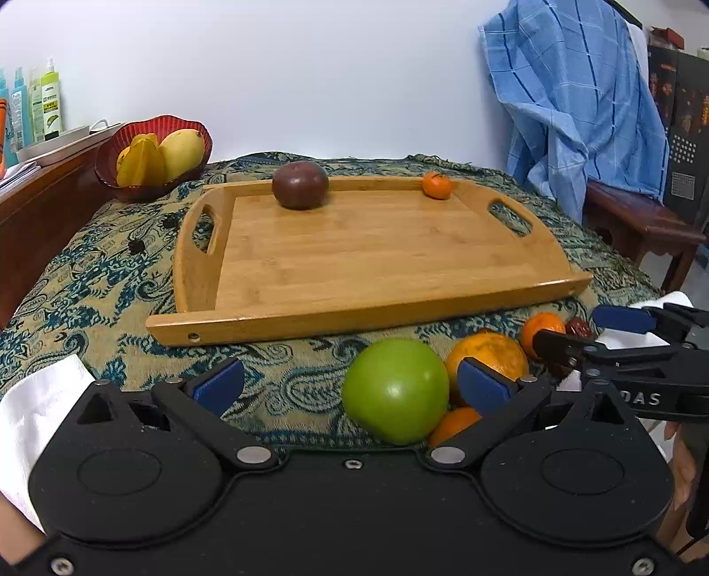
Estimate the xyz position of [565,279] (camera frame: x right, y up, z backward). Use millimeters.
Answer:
(191, 0, -254)

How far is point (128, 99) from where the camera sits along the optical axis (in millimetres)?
547

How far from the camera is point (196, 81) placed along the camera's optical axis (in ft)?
1.89

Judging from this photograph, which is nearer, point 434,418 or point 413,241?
point 434,418

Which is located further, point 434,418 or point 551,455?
point 434,418

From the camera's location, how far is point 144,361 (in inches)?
7.45

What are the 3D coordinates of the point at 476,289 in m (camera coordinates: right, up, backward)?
(0.092, -0.008, -0.235)

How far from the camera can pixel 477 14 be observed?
588mm

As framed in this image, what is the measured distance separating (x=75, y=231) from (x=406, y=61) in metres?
0.77

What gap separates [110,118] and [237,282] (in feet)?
2.23

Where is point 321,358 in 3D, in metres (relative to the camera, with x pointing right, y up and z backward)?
(-0.021, -0.052, -0.211)

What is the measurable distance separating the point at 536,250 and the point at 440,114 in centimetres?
57.1

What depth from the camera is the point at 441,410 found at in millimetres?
156

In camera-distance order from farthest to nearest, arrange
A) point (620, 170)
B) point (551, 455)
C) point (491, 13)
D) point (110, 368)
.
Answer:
point (620, 170) > point (491, 13) > point (110, 368) > point (551, 455)

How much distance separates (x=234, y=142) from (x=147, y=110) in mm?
233

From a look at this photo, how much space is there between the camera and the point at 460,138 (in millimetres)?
777

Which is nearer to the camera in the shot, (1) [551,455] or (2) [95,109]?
(1) [551,455]

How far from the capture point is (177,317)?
0.19 metres

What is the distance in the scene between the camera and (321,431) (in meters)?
0.17

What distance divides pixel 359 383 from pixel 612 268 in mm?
398

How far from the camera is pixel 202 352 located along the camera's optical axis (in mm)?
203

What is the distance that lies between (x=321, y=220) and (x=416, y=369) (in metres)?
0.23

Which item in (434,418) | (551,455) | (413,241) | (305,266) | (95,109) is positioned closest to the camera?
(551,455)
